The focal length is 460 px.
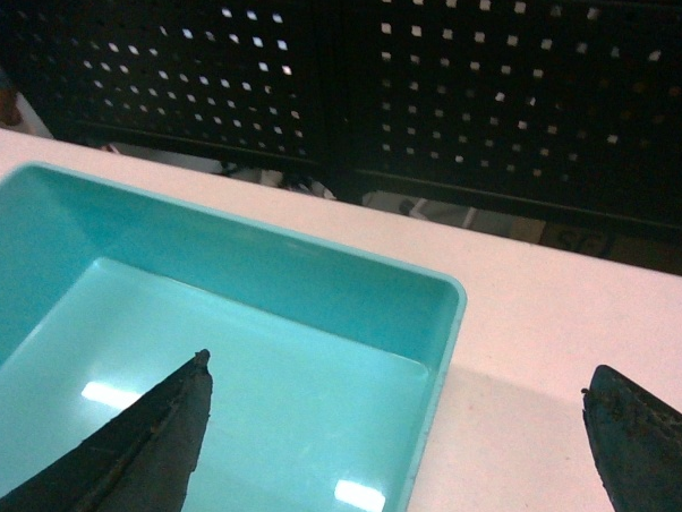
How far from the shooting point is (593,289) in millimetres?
384

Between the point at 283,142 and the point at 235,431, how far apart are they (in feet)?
1.687

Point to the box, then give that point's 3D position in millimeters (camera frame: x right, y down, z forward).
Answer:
(213, 330), at (-97, 57, 350)

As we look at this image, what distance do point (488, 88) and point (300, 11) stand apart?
0.240m

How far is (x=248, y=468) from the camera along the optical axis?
11.35 inches

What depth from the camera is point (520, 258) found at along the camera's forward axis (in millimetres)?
450

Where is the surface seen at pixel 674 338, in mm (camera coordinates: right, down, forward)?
(249, 61, 329)

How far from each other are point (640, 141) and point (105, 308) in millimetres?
580

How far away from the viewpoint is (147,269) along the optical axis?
390mm

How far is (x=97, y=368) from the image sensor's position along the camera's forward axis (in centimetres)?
34.3

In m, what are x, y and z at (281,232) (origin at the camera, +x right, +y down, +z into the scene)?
(-0.034, -0.013, 0.264)

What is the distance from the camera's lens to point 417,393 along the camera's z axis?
30.6 cm

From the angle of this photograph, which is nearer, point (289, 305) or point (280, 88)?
point (289, 305)

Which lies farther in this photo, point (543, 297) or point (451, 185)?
point (451, 185)

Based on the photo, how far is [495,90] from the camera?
543 mm

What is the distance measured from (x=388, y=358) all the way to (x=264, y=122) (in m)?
0.485

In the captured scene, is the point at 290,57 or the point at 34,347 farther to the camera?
the point at 290,57

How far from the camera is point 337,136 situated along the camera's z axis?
0.675m
